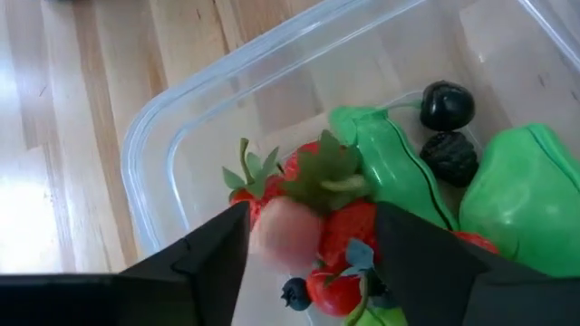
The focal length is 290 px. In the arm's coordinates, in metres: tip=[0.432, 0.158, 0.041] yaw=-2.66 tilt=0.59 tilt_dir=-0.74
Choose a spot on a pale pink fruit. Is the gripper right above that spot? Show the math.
Pale pink fruit: at (286, 231)
Where the gripper would land: (323, 217)
Error right in the image: about -0.013 m
Error up in the image: about -0.006 m
Image right, in the arm's axes = (cos(yaw), sin(yaw)) = (cos(-2.66), sin(-2.66)) = (-0.886, -0.463)
Image up, in the arm's axes = (-sin(yaw), cos(yaw)) = (0.463, -0.886)
Move = error right * image right + error up * image up = -0.013 * (-0.886, -0.463) + (-0.006) * (0.463, -0.886) = (0.009, 0.011) m
Target = tip + move = (0.432, 0.158) + (0.009, 0.011) = (0.441, 0.169) m
Length of the move = sqrt(0.009^2 + 0.011^2) = 0.014 m
Lined up (within 0.02 m)? 0.014 < 0.02, so yes
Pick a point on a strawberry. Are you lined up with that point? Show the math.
Strawberry: at (255, 190)
Where the gripper would land: (323, 217)
Error right in the image: about -0.030 m
Error up in the image: about 0.012 m
Image right, in the arm's axes = (cos(yaw), sin(yaw)) = (cos(-2.66), sin(-2.66)) = (-0.886, -0.463)
Image up, in the arm's axes = (-sin(yaw), cos(yaw)) = (0.463, -0.886)
Move = error right * image right + error up * image up = -0.030 * (-0.886, -0.463) + 0.012 * (0.463, -0.886) = (0.032, 0.003) m
Target = tip + move = (0.432, 0.158) + (0.032, 0.003) = (0.464, 0.161) m
Length of the move = sqrt(0.032^2 + 0.003^2) = 0.032 m
Lined up (within 0.02 m)? 0.032 >= 0.02, so no
